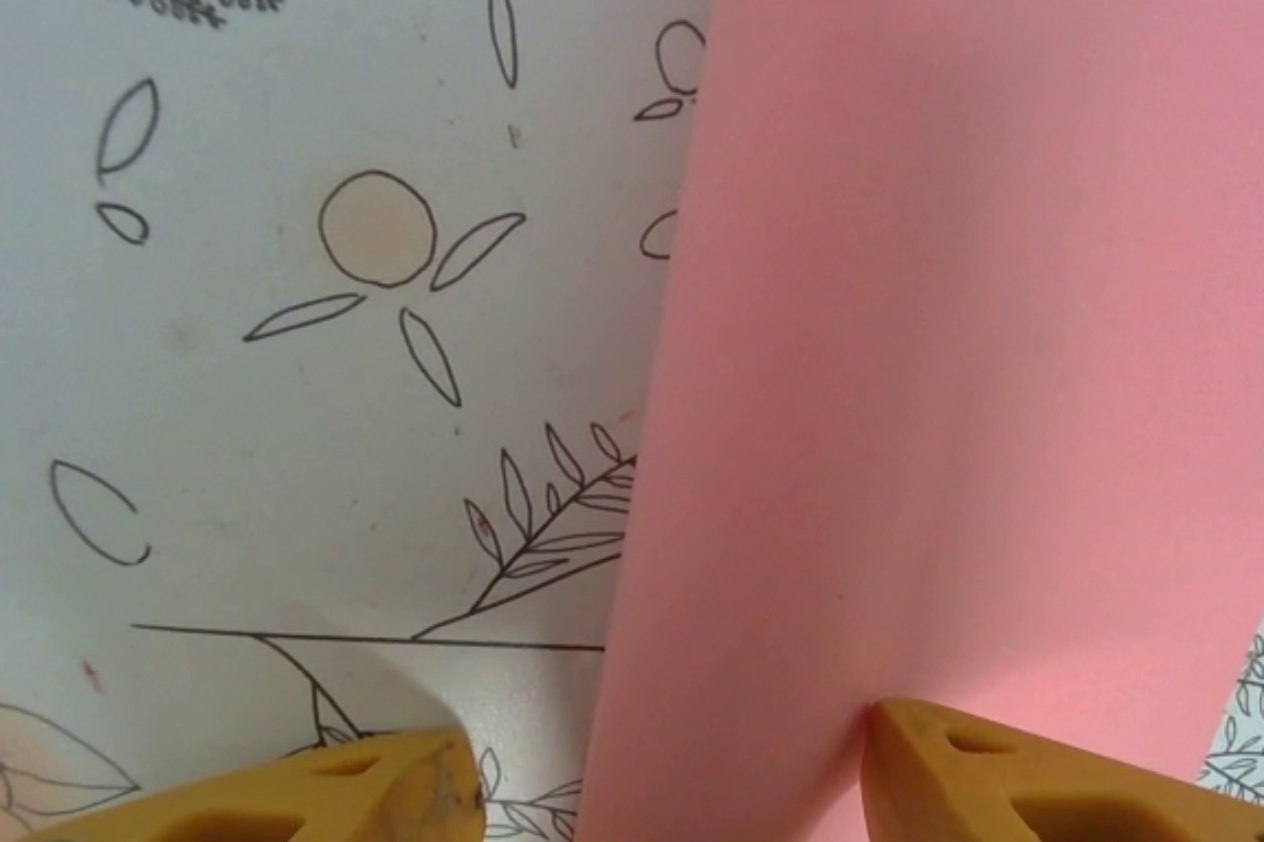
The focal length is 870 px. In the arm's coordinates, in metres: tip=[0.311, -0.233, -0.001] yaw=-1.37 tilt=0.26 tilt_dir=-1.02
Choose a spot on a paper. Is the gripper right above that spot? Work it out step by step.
Paper: pixel (999, 337)
Going straight down, the gripper lands at: (654, 747)
Gap right in the image: about 0.034 m
Gap up in the image: about 0.043 m
Image right, in the arm's axes = (cos(yaw), sin(yaw)) = (cos(-1.37), sin(-1.37)) = (0.199, -0.980)
Image up, in the arm's axes = (-sin(yaw), cos(yaw)) = (0.980, 0.199)
Move = gap right * image right + gap up * image up = 0.034 * (0.199, -0.980) + 0.043 * (0.980, 0.199) = (0.049, -0.025) m
Goal = tip + move = (0.311, -0.233) + (0.049, -0.025) = (0.360, -0.258) m
Length of the move = sqrt(0.049^2 + (-0.025)^2) = 0.055 m
Lined up (within 0.02 m)? 0.055 >= 0.02, so no
